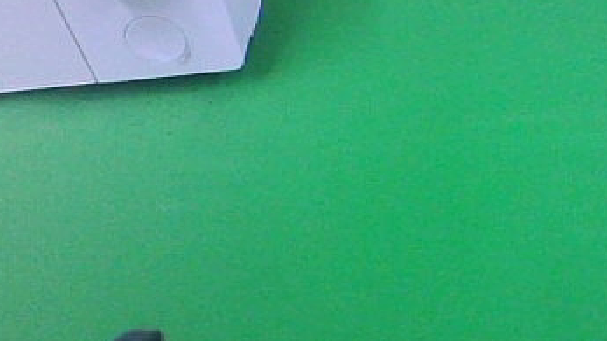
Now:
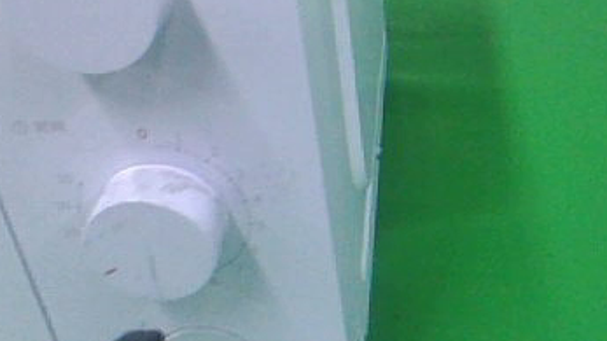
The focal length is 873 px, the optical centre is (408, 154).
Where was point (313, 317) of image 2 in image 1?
[209, 7]
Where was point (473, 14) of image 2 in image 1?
out of view
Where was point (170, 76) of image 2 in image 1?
out of view
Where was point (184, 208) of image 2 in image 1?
out of view
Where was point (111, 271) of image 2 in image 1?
out of view
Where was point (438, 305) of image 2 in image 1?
[308, 14]
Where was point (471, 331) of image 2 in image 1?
[326, 27]
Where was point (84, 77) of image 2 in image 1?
out of view
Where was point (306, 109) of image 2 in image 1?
out of view
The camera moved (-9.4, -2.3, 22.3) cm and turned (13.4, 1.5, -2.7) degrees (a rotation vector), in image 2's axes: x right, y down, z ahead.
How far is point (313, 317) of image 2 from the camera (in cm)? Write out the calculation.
In image 1: (209, 7)
Lens distortion: small
With the camera's turn undone = (209, 7) rotated by (-13.4, -1.5, 2.7) degrees = (190, 203)
Parallax in x = 190 - 313 = -123 px
Pixels from centre = 190 - 408 = -218 px
Depth = (focal length · move right - pixels from centre · move ahead) / parallax = (873 · (-9.4) - (-218) · 22.3) / (-123) = (-8206.2 - (-4861.4)) / (-123) = -3344.8 / (-123) = 27.2 cm
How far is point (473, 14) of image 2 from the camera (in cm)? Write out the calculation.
In image 1: out of view, so can't triangulate
Depth ≈ 60.4 cm
